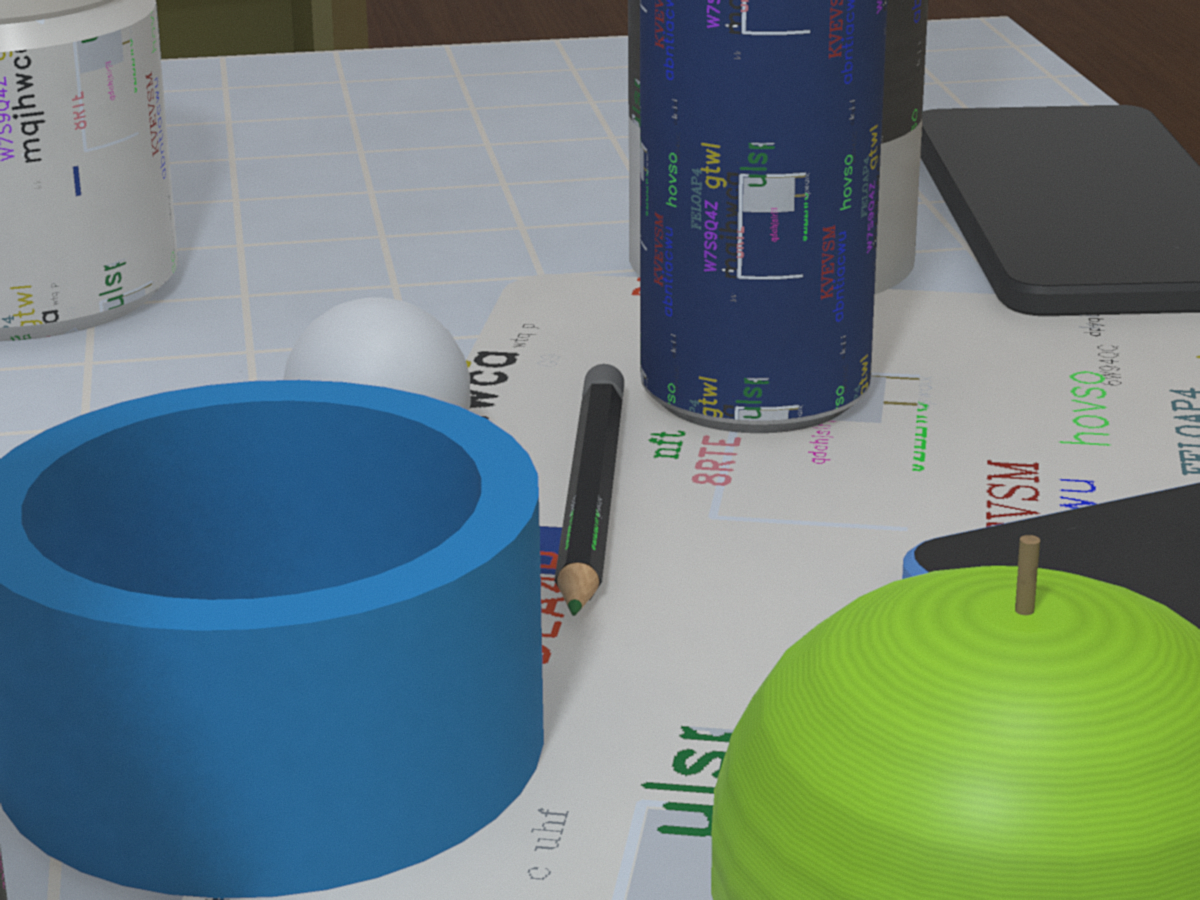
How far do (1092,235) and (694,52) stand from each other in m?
0.170

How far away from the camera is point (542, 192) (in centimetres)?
69.6

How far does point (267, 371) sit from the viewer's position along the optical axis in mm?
576

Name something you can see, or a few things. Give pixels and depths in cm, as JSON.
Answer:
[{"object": "phone", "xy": [1071, 206], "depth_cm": 65.2}]

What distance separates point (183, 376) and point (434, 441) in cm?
16.5

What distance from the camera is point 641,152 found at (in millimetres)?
530

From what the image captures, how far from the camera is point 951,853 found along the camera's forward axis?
0.287 meters

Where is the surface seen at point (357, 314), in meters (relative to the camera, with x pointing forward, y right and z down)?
(0.498, -0.050, -0.028)

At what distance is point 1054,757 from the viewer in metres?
0.289

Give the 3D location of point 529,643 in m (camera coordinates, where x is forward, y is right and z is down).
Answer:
(0.399, -0.012, 0.032)

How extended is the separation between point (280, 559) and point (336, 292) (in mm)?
185

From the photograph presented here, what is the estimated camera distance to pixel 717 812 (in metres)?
0.319

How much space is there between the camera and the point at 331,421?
0.437 metres

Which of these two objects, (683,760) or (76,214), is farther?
(76,214)

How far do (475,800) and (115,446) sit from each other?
3.69 inches

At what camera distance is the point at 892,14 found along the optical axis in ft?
1.923

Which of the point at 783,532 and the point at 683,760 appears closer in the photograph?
the point at 683,760
